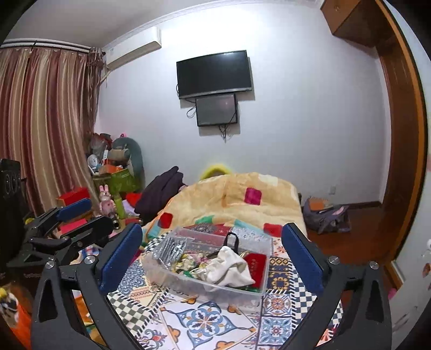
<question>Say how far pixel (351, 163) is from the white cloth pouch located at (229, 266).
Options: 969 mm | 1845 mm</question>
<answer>1845 mm</answer>
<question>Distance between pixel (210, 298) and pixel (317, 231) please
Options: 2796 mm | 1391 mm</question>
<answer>1391 mm</answer>
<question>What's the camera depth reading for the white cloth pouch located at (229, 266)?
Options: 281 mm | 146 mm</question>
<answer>281 mm</answer>
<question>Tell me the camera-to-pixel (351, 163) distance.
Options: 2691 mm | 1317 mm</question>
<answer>1317 mm</answer>
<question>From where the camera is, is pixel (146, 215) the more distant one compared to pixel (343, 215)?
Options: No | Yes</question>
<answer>No</answer>
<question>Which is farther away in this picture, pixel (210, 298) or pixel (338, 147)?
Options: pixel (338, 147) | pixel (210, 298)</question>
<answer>pixel (338, 147)</answer>
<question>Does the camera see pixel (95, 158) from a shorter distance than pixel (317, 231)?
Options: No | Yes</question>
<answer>No</answer>
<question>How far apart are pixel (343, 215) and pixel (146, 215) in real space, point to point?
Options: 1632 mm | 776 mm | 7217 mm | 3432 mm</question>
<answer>1632 mm</answer>
